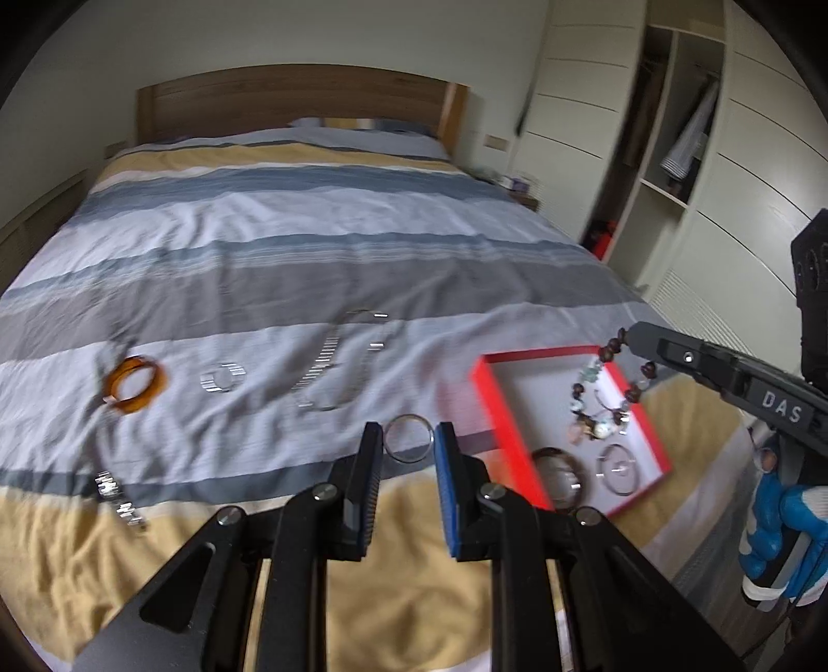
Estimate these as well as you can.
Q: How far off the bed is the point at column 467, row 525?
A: It's 17.4 centimetres up.
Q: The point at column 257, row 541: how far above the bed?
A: It's 16.7 centimetres up.
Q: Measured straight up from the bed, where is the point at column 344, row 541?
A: It's 16.8 centimetres up.
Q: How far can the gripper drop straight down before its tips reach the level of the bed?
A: The drop is 13.7 centimetres.
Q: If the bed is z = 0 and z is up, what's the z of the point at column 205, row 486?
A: Its height is 0.0 centimetres.
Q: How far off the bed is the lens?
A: It's 25.1 centimetres up.
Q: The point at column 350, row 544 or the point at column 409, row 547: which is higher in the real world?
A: It's the point at column 350, row 544.
